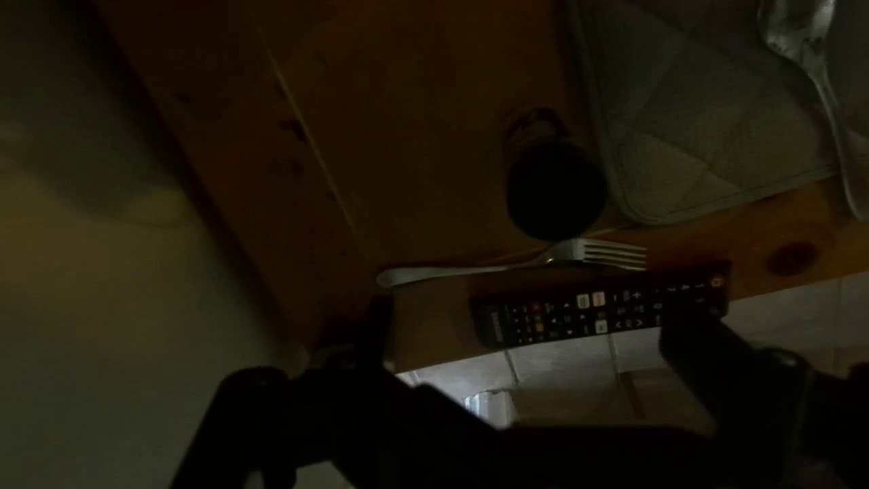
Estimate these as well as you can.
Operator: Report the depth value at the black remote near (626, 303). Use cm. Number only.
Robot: 32.6
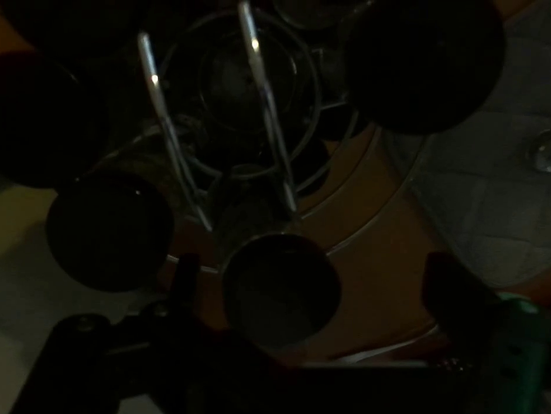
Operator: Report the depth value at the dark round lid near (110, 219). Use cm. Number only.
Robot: 15.5
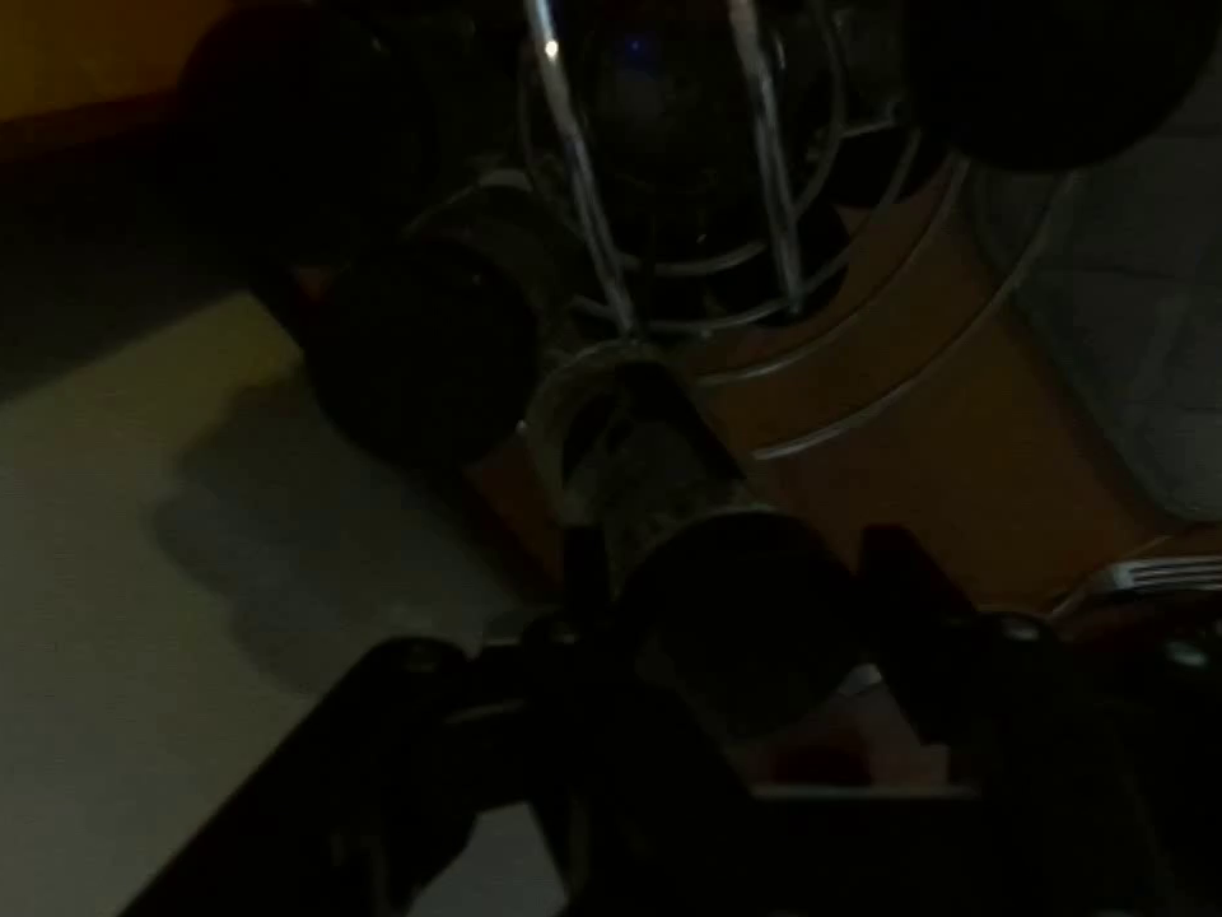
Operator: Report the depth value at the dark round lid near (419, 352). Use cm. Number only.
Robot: 18.1
